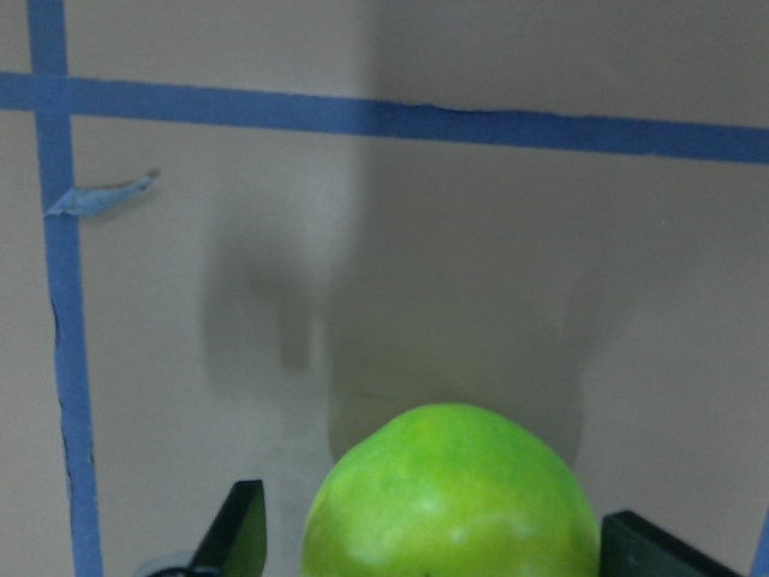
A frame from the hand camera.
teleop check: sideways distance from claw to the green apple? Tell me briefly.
Something like 4 mm right.

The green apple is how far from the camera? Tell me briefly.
It's 143 mm away.

